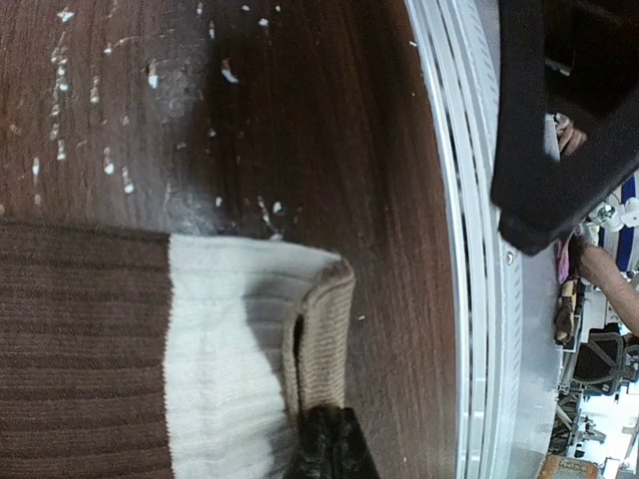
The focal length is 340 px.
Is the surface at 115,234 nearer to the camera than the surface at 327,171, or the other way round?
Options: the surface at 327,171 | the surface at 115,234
the surface at 115,234
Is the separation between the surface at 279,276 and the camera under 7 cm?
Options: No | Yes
No
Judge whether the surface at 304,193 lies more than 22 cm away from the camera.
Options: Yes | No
No
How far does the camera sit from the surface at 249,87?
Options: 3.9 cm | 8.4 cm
8.4 cm
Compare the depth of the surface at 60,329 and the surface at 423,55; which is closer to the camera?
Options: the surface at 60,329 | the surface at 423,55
the surface at 60,329
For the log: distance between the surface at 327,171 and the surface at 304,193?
1.3 cm
